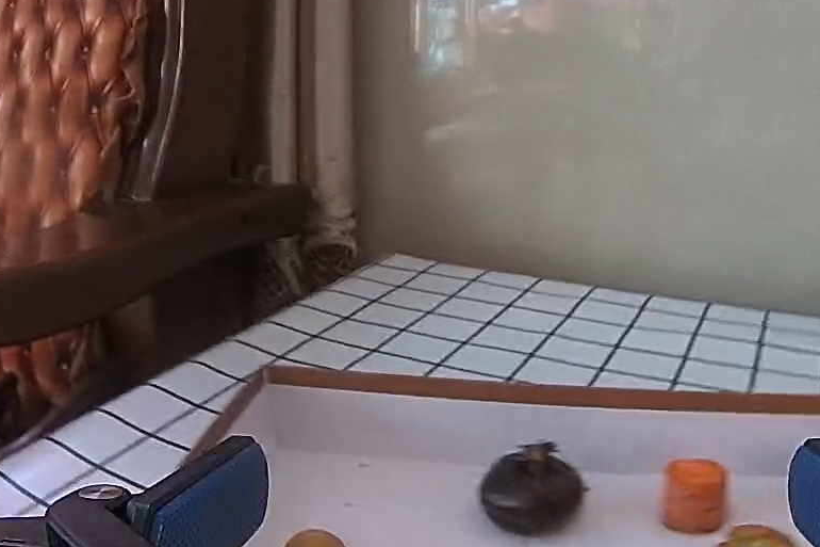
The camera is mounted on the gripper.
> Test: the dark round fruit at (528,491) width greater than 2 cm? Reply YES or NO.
YES
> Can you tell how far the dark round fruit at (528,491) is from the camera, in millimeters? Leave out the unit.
321
